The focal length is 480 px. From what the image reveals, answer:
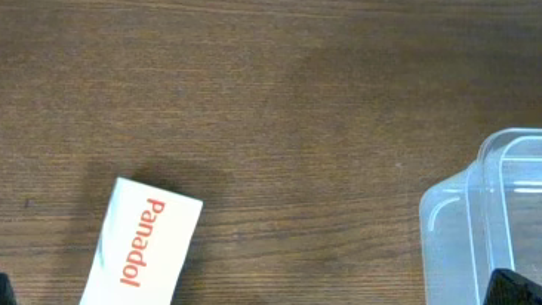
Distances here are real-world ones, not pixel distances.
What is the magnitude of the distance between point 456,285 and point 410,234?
0.134 ft

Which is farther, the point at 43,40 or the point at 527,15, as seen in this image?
the point at 527,15

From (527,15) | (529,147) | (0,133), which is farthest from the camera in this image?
(527,15)

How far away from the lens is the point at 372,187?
12.50 inches

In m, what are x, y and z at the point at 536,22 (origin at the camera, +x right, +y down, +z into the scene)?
(0.205, -0.100, 0.371)

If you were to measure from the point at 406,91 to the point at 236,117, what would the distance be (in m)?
0.122

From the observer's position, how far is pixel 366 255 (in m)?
0.305

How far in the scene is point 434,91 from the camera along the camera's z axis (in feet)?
1.124

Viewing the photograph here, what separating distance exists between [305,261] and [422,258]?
0.075 m

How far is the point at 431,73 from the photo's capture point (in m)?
0.346

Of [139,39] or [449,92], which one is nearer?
[139,39]

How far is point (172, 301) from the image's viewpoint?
0.282m

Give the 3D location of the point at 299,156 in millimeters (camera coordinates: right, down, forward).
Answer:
(19, 2, 316)

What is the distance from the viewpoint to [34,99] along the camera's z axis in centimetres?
30.2

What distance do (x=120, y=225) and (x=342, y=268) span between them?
0.136 m

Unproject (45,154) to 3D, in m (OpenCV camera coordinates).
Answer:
(-0.140, 0.001, 0.294)

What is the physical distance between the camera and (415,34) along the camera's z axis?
1.159 ft

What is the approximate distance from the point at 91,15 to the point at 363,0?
19.7 cm

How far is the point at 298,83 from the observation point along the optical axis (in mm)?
330

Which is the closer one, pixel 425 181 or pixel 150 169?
pixel 150 169

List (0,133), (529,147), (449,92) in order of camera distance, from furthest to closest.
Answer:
(449,92) → (0,133) → (529,147)

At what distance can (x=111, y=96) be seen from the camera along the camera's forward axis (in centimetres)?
31.0

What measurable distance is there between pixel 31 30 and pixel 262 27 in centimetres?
15.7
